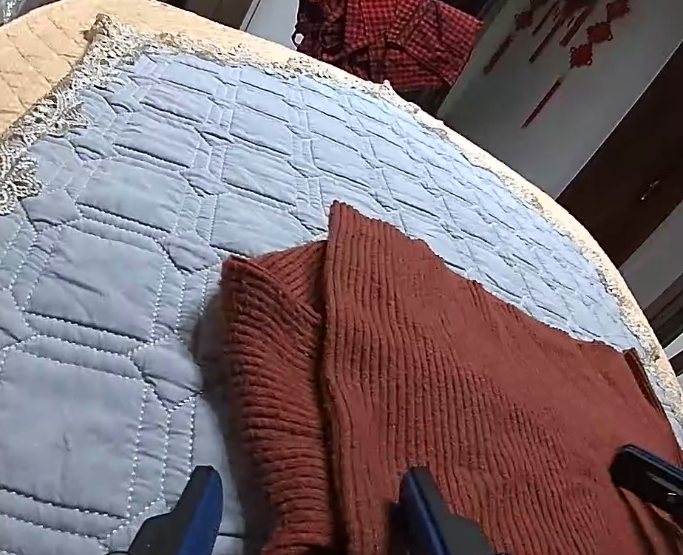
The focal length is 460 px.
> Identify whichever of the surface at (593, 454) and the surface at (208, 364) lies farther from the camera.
the surface at (593, 454)
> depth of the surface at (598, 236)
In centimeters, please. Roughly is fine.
approx. 251 cm
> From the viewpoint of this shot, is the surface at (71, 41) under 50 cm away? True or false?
true
